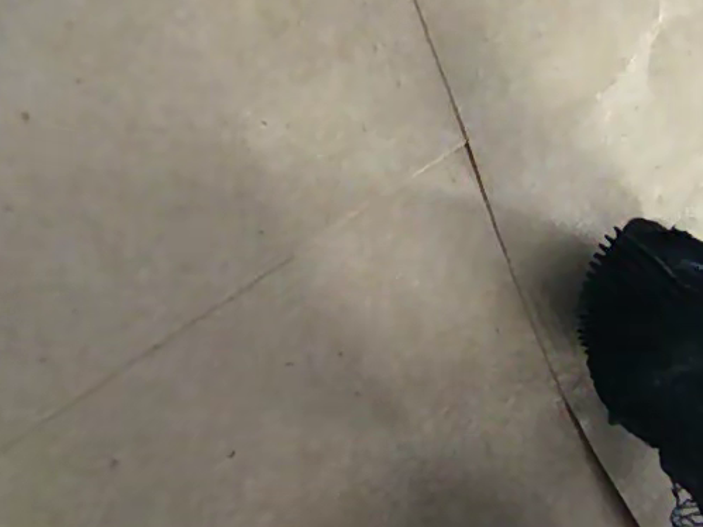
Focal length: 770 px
From the look of it, the envelope at pixel [73, 303] is 3 in from the camera.
From the look of it, pixel [207, 110] is 4 in from the camera.
Between pixel [207, 110] and the envelope at pixel [73, 303], the distance is 1 in.
Looking through the camera, pixel [437, 95] is about 4 in away.
Pixel [361, 120] has a depth from the camera of 4 in.
